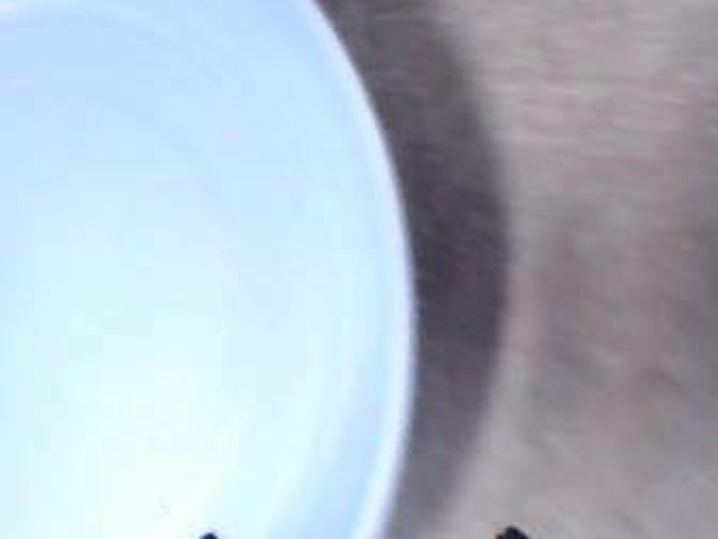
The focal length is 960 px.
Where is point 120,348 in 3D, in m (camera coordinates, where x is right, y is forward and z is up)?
(-0.053, 0.213, -0.018)

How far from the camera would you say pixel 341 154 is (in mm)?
194

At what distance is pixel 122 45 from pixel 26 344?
7.2cm

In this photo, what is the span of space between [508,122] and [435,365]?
0.048 metres

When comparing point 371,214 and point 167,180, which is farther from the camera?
point 167,180

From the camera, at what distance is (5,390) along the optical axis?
225mm

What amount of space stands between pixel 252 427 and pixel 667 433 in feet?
0.272

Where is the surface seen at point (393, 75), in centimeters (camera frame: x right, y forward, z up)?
(0.7, 19.4, 3.8)

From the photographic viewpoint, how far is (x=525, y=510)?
6.93 inches

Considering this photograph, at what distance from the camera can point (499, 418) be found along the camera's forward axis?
179 mm

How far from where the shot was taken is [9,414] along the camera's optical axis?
224 mm

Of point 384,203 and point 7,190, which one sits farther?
point 7,190

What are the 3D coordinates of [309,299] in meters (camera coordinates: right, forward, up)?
(-0.010, 0.197, -0.006)

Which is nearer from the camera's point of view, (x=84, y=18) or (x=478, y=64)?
(x=478, y=64)

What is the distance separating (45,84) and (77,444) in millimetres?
83

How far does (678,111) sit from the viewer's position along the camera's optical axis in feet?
0.565

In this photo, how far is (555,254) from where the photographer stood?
0.178 meters

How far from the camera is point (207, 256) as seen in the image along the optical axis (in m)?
0.206

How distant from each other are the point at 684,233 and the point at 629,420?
0.113 ft

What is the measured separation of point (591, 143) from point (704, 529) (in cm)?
7.1

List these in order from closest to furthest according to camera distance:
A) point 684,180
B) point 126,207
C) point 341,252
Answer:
point 684,180, point 341,252, point 126,207

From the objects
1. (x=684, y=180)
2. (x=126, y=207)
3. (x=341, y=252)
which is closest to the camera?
(x=684, y=180)

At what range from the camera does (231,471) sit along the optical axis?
200 mm
